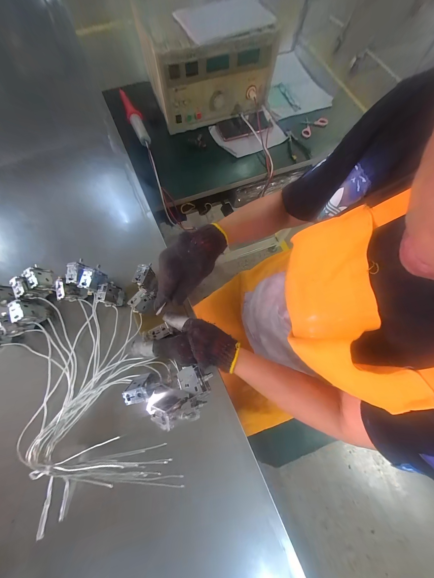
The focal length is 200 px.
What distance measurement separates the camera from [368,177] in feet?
0.656

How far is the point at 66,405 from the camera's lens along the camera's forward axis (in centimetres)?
33.5

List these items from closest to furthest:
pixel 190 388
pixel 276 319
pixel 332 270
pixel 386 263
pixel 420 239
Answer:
pixel 420 239 → pixel 386 263 → pixel 332 270 → pixel 190 388 → pixel 276 319

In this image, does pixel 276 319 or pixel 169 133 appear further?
pixel 169 133

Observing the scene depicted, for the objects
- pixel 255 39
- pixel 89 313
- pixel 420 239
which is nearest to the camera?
pixel 420 239

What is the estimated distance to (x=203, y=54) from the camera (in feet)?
1.653

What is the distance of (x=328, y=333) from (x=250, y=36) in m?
0.746

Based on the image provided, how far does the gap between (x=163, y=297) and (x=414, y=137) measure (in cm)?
32.6

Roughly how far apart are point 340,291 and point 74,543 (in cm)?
67.6

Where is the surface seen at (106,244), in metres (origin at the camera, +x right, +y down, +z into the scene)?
(-0.498, -0.199, 0.885)

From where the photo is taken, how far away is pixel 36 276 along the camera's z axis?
370 millimetres

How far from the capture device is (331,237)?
8.77 inches

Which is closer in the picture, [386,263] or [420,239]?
[420,239]

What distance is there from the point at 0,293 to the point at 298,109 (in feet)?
3.228

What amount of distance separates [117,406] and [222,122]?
0.872 meters

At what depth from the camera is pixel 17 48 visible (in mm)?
562

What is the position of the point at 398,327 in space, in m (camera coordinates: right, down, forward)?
(0.150, 0.032, 0.163)

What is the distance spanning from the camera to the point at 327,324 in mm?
232

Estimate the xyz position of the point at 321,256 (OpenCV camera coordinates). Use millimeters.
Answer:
(127, -40, 239)

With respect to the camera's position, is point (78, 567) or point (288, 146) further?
point (288, 146)

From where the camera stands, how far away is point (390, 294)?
6.75 inches

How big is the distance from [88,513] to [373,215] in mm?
739

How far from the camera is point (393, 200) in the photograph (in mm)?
176
